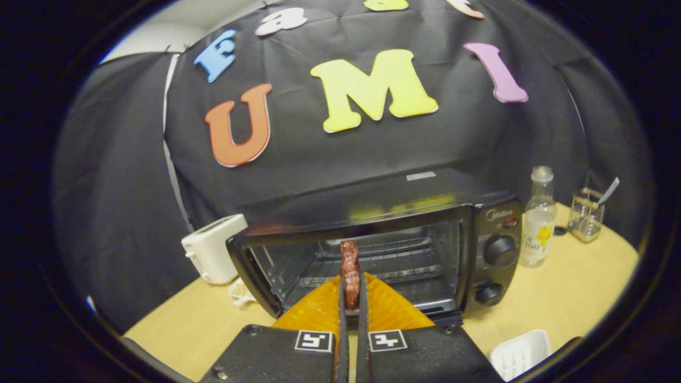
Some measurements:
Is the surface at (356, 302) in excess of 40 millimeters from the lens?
Yes.
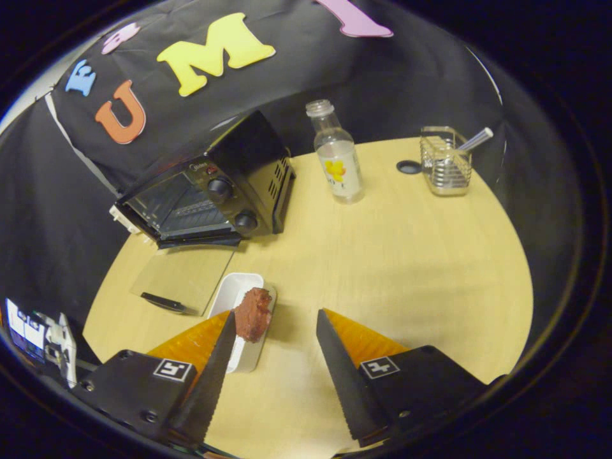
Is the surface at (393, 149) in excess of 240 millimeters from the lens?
Yes.
